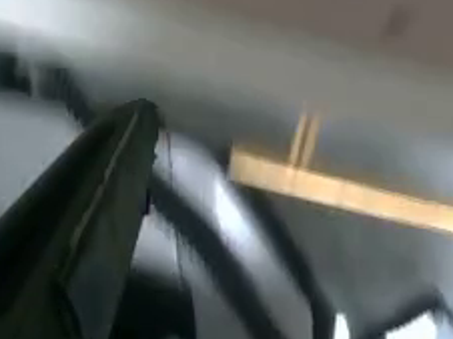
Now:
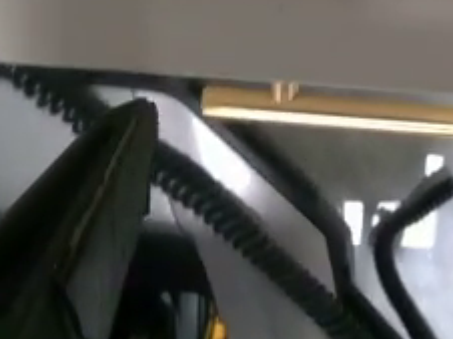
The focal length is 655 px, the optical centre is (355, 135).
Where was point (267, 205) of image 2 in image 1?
[264, 273]
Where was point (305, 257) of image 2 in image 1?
[290, 325]
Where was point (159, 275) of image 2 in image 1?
[150, 318]
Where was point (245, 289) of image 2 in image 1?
out of view
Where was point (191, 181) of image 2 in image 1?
[201, 237]
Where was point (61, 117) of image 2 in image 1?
hidden
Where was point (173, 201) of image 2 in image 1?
[181, 253]
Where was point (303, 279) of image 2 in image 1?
out of view
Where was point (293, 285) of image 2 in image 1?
out of view
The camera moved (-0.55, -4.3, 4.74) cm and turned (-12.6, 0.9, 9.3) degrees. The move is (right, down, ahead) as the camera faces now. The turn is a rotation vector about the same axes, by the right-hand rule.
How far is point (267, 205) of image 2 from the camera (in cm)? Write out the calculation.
In image 1: (264, 273)
Lens distortion: small
Without the rotation = (264, 273) rotated by (12.6, -0.9, -9.3) degrees = (267, 141)
Shift in y = 141 - 205 = -64 px
Pixels from centre = 141 - 135 = 6 px
Depth = (focal length · move down - pixels from centre · move ahead) / shift = (655 · (-4.3) - 6 · 4.74) / (-64) = (-2816.5 - 28.44) / (-64) = -2844.94 / (-64) = 44.5 cm
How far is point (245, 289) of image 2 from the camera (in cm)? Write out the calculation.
In image 1: out of view, so can't triangulate
Depth by eye ≈ 46.0 cm
